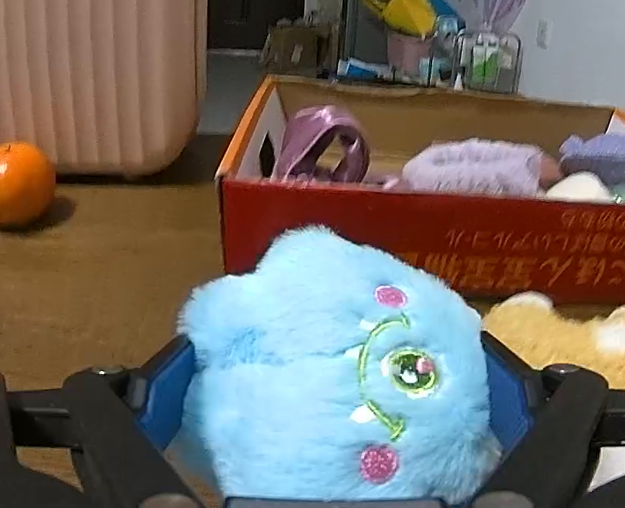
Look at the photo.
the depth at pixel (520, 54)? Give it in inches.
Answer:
73.6 inches.
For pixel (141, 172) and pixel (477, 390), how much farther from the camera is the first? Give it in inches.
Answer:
12.1 inches.
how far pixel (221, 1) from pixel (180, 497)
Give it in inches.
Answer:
189.1 inches.
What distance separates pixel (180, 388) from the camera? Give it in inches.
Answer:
5.0 inches.
